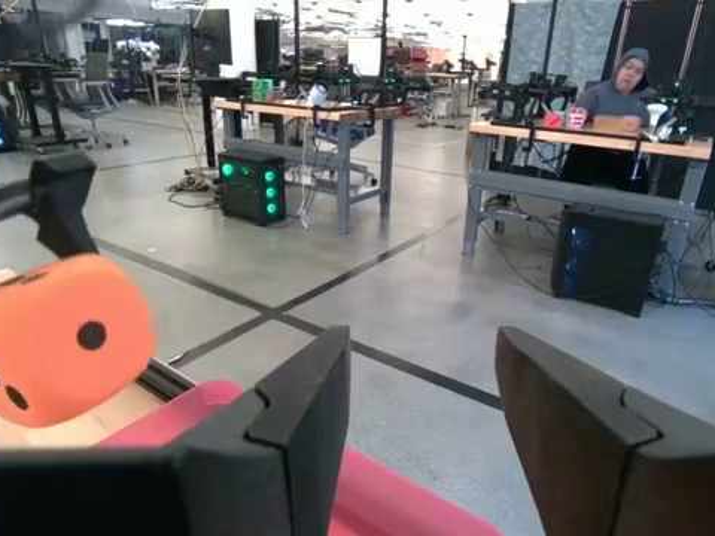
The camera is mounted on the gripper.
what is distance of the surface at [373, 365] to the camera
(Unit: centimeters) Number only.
203.7
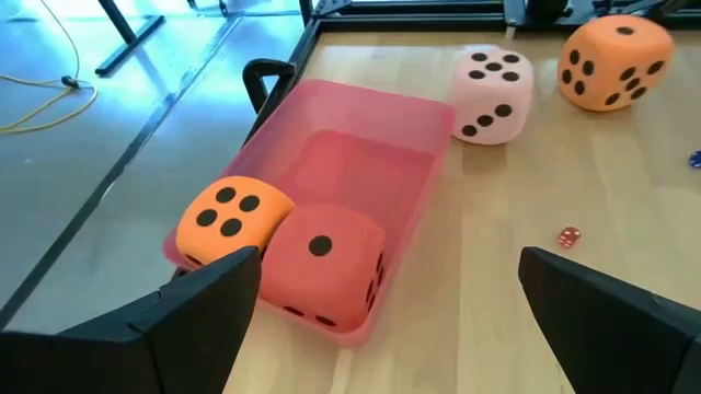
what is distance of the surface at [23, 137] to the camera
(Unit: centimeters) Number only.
200.8
